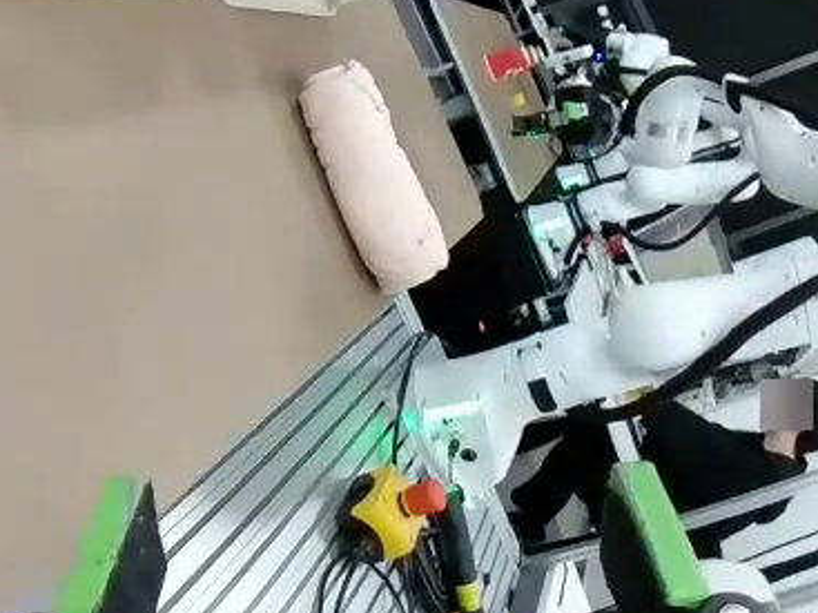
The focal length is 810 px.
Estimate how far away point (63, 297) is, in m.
0.399
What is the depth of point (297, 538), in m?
0.752
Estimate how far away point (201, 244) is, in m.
0.531
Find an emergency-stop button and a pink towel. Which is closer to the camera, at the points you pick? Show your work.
Emergency-stop button: at (400, 500), depth: about 83.1 cm
Pink towel: at (373, 177), depth: about 71.6 cm
Compare the depths: 71.6 < 83.1
Answer: pink towel
